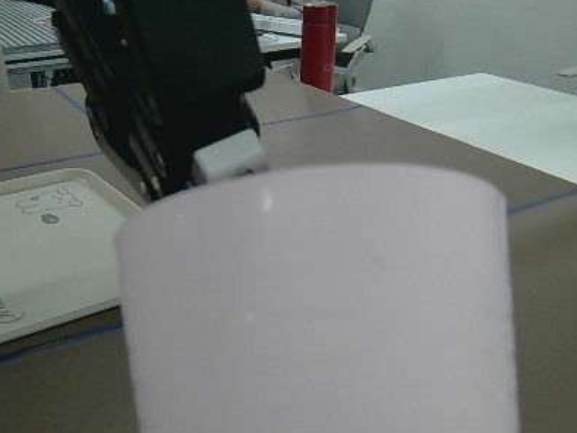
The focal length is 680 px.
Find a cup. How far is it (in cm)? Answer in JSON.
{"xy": [319, 326], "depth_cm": 13.3}
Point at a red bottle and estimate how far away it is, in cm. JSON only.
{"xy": [319, 18], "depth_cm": 125.2}
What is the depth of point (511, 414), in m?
0.152
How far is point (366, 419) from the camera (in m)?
0.131
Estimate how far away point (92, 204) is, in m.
0.750
